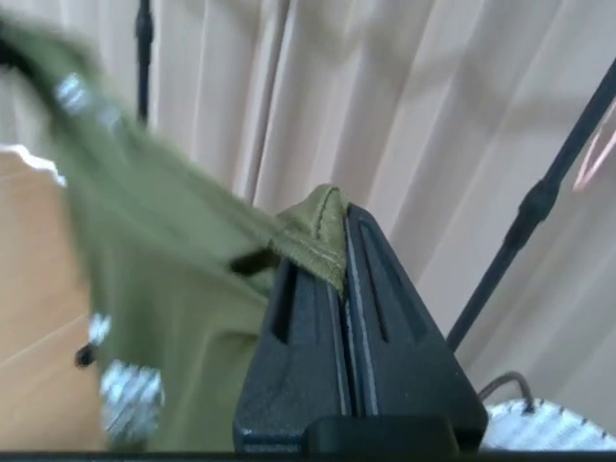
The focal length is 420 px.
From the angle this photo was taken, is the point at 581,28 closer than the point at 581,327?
Yes

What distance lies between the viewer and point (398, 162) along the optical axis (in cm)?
84.7

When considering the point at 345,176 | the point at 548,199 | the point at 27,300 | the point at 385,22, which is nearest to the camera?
the point at 548,199

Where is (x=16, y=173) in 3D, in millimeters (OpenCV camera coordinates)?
(-1127, -221, 1585)

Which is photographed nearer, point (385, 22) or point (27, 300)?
point (385, 22)

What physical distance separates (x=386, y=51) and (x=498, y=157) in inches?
10.71

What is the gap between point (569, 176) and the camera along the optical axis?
70.6 cm

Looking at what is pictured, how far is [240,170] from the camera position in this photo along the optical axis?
104.6 centimetres

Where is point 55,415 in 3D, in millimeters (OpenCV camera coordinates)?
(-577, 422, 937)

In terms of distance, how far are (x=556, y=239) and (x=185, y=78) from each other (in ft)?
2.92

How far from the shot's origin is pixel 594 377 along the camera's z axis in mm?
861

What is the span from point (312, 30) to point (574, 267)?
659 mm

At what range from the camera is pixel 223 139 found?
1003mm

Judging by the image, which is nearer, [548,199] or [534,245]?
[548,199]

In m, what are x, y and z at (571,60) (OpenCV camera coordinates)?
(0.397, -0.256, 0.626)

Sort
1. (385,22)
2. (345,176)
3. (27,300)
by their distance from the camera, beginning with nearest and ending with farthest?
(385,22) < (345,176) < (27,300)

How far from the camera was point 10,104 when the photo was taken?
54.65 inches

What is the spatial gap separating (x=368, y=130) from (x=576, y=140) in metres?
0.39

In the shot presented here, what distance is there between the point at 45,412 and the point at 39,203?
831mm

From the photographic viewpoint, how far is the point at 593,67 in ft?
2.03

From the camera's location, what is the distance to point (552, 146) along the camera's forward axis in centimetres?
69.4

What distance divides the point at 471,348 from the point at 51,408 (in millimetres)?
978

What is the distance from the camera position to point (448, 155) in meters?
0.79
